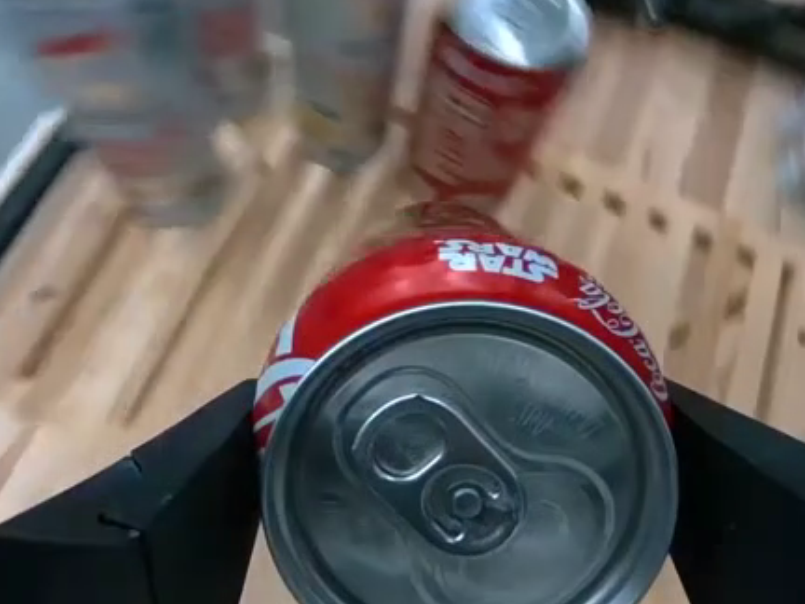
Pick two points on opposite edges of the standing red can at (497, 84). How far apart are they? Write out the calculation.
Actual size ≈ 5.1 cm
Edge pixels: (432, 50), (550, 111)
Size in the image = √((550 − 432)² + (111 − 50)²) = 133 px
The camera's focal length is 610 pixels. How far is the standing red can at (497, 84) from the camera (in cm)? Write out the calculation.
Depth = focal length × actual size / size in the image = 610 × 5.1 / 133 = 23.4 cm
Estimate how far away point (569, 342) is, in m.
0.08
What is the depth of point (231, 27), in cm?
27.1
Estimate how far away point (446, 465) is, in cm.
8.2
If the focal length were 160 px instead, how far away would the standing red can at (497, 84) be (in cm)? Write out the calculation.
Depth = focal length × actual size / size in the image = 160 × 5.1 / 133 = 6.1 cm
